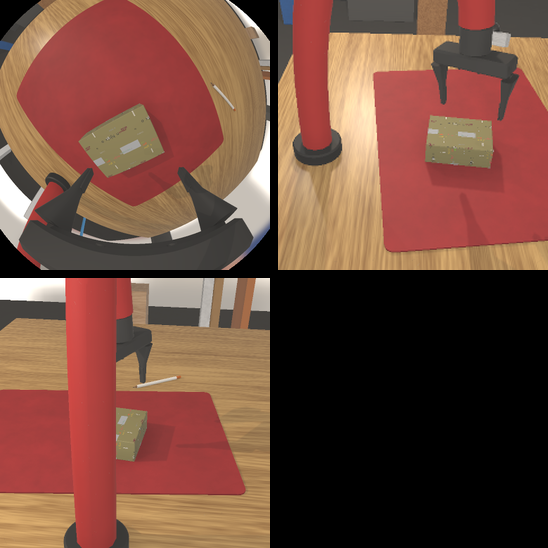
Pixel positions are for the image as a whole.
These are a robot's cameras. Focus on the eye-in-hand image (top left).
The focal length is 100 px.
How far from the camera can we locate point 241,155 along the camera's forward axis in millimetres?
299

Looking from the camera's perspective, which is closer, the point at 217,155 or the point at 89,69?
the point at 89,69

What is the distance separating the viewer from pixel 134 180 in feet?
0.81

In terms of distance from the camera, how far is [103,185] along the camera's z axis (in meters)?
0.25

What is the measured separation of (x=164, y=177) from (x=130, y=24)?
37.3cm

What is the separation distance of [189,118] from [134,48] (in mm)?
180

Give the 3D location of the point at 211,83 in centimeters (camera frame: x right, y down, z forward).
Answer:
(18.1, -12.1, 17.3)

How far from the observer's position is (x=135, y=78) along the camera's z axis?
0.536 feet

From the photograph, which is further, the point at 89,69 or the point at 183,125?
the point at 183,125

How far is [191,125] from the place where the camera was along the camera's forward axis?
0.21 meters

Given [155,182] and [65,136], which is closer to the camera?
[65,136]

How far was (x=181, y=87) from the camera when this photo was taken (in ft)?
0.57

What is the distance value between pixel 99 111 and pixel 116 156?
3.44 inches

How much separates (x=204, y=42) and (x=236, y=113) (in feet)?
0.77

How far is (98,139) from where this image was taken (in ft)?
0.51

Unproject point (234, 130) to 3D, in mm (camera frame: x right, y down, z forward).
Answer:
(350, -14, 236)

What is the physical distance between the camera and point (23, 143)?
0.18 m
